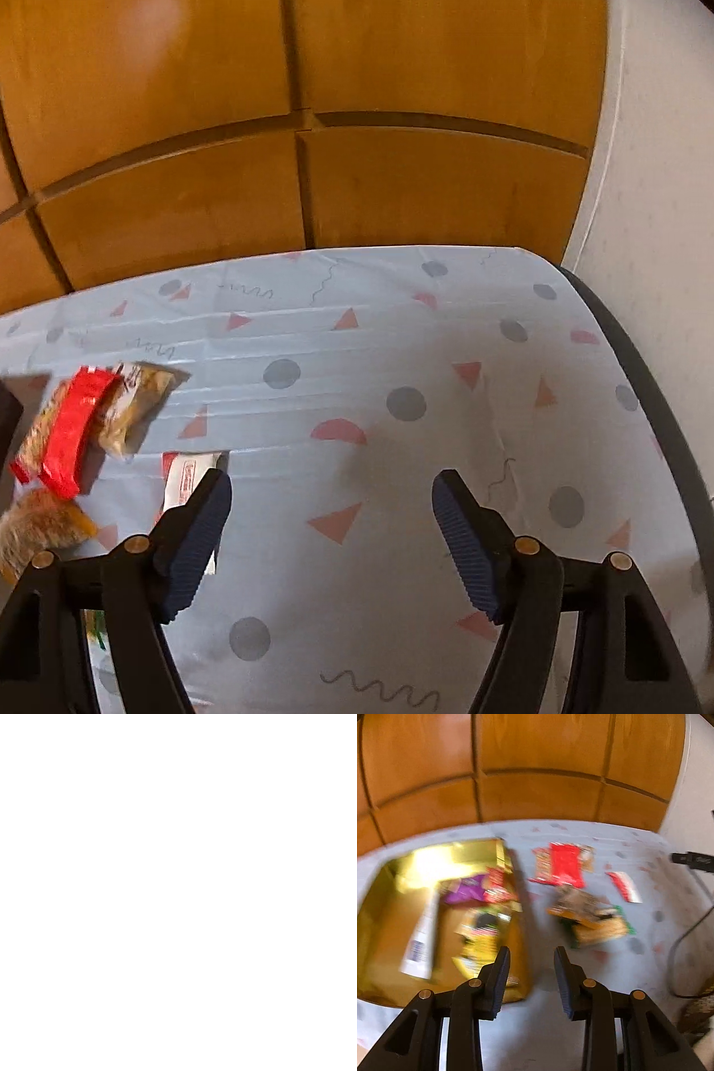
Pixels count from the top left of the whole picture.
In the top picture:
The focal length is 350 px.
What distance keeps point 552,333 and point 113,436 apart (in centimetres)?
41.3

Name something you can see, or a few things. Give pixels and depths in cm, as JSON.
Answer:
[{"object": "red packet", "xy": [74, 427], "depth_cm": 21.1}, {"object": "white-and-red sachet", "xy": [188, 472], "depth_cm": 20.5}]

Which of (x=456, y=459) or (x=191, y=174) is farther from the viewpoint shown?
(x=191, y=174)

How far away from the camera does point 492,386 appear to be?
276mm

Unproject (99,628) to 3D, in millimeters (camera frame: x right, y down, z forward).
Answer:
(-158, 168, 124)

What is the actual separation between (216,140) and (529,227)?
42.7 centimetres

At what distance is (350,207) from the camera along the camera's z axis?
402 mm

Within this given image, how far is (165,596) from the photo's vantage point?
0.177 feet

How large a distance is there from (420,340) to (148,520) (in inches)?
10.38

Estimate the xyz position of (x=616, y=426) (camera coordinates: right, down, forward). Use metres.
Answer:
(0.236, 0.057, 0.248)

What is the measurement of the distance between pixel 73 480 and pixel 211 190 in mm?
340

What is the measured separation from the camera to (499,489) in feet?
0.71

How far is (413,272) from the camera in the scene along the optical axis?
1.258 ft

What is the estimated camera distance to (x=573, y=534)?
7.41 inches

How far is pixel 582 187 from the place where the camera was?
396mm

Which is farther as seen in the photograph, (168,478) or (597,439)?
(597,439)

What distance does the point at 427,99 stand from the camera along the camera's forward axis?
1.015 feet

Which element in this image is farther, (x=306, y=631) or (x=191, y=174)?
(x=191, y=174)
